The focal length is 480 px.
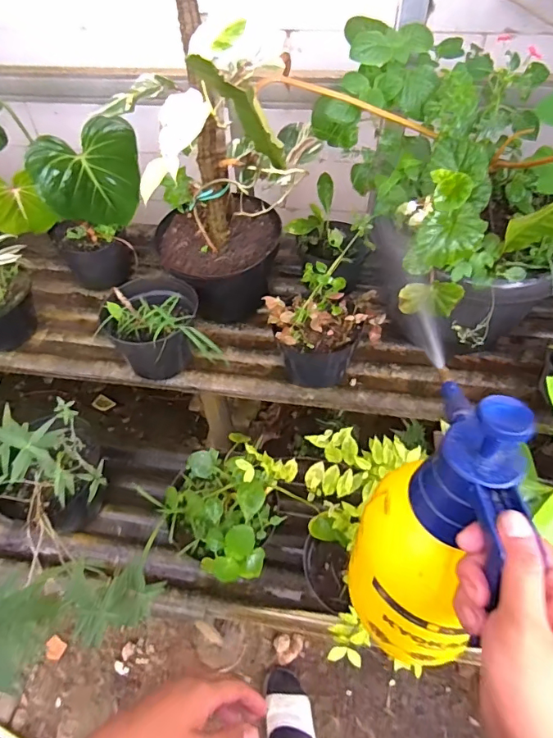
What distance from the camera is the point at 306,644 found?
54.73 inches

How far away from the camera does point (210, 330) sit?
1.080 m

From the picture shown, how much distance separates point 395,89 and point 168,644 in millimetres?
1486

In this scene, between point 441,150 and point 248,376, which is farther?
point 248,376

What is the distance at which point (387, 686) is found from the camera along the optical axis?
4.380 ft

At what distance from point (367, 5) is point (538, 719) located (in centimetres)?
146.2

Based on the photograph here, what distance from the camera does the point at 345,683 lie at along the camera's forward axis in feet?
4.455

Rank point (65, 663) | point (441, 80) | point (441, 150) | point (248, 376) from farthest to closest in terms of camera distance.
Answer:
point (65, 663), point (248, 376), point (441, 80), point (441, 150)

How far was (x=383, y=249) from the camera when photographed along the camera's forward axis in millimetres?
1039

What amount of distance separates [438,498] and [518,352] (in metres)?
0.782

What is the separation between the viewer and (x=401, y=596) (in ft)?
1.385

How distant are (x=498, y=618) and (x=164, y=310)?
2.353 ft

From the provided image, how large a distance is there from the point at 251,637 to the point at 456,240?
4.034 ft

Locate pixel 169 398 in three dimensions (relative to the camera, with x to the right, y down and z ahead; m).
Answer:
(-0.420, 0.105, 1.884)

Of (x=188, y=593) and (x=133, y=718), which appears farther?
(x=188, y=593)

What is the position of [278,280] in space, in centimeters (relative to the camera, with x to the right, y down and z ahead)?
(0.2, -22.4, 115.2)

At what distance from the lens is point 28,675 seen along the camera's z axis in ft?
4.495

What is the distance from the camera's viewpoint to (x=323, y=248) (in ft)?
3.650

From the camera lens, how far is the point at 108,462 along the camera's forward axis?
1213 millimetres

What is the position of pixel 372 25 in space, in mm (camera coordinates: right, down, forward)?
(168, -605, 779)

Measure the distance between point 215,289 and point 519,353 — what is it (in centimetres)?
66.1

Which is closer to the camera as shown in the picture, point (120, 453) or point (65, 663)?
point (120, 453)

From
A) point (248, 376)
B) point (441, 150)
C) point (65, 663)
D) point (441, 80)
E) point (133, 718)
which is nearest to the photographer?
point (133, 718)
